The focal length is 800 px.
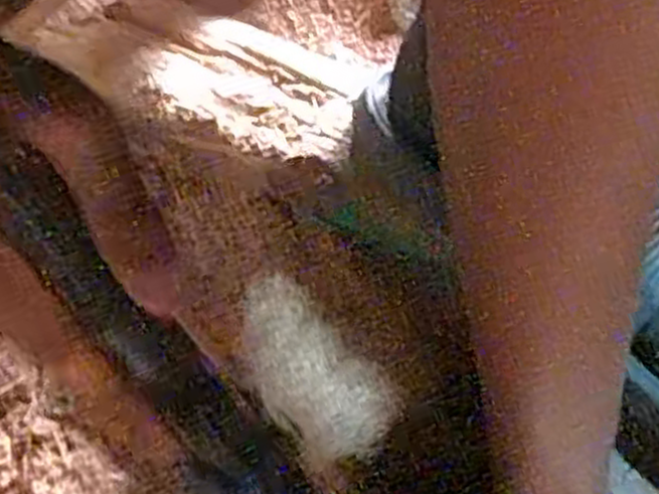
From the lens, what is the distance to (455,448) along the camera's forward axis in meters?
0.397

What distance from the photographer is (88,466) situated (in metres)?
0.439

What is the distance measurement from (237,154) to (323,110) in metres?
0.054

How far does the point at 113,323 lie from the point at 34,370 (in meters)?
0.045

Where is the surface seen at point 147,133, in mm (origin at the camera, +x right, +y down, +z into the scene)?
(-97, -64, 450)

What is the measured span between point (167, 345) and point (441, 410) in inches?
5.95

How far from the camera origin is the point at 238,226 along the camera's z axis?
45.1 cm

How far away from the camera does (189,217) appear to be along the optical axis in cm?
45.4

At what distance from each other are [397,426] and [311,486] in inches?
2.09

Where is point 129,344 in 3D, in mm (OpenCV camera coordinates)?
(-103, 49, 451)

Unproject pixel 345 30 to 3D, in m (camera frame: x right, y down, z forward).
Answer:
(0.012, -0.147, 0.531)

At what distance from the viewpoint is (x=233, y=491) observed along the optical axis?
1.409 ft

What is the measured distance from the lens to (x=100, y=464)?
17.29 inches

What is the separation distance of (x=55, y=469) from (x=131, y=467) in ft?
0.118

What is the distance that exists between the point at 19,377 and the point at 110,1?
22.6cm

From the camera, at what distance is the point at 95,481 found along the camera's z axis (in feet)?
1.431

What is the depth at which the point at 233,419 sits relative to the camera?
0.440 meters

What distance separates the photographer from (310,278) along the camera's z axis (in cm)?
43.9
